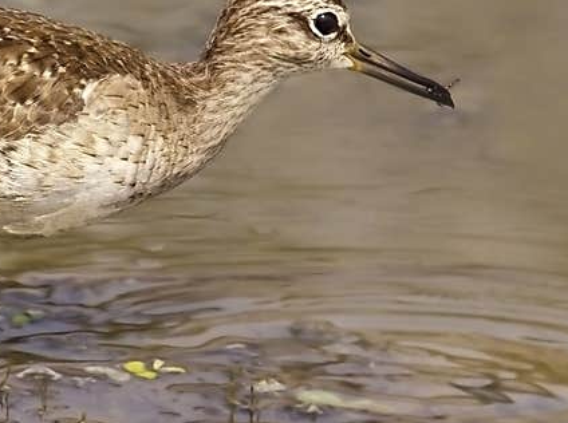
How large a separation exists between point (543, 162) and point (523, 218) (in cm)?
101

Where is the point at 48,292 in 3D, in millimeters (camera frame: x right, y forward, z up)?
(-1302, 12058, -450)

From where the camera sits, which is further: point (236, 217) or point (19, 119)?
point (236, 217)

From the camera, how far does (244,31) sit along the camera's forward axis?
37.8ft

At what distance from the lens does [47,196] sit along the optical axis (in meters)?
10.5

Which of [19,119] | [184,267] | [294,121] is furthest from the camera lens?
[294,121]

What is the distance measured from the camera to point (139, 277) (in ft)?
40.5

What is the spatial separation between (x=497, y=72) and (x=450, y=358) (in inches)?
186

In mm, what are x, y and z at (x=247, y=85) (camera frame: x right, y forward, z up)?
(-194, 11504, 667)

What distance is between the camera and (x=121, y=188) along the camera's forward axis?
35.0 feet

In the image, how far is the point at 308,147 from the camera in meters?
14.6

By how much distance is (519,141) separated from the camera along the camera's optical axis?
14.8 metres

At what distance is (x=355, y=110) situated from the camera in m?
15.3

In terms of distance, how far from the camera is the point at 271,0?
37.8 ft

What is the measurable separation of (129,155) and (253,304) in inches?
66.7

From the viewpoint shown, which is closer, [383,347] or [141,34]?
[383,347]

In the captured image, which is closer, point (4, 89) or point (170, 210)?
point (4, 89)

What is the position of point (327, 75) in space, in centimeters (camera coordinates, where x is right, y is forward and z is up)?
(32, 1588, 99)

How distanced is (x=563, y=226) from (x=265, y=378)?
10.8 ft

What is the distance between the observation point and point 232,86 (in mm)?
11445

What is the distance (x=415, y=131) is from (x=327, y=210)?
63.6 inches

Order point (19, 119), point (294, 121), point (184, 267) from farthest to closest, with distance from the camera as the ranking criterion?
point (294, 121), point (184, 267), point (19, 119)

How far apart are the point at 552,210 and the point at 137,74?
383 cm
